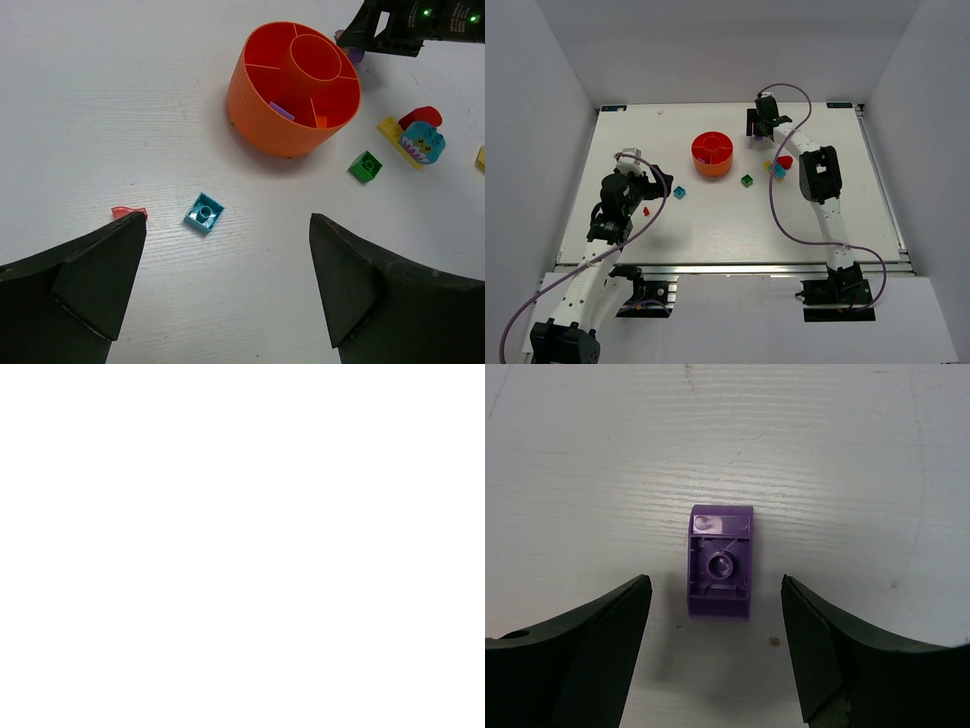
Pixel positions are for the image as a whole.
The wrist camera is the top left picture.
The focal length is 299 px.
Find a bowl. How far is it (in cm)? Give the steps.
Pixel: (264, 113)
Endpoints: (235, 69), (354, 116)
Apparent size = √((354 - 235)² + (116 - 69)²) = 128 px
Physical size ≈ 14.6 cm
Distance from the camera = focal length × physical size / apparent size = 299 × 14.6 / 128 = 34.1 cm
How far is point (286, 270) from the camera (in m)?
0.349
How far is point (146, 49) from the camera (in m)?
0.396
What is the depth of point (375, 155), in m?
0.456
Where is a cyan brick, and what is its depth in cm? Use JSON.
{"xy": [204, 211], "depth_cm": 33.5}
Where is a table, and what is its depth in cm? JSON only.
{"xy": [114, 91], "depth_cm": 36.2}
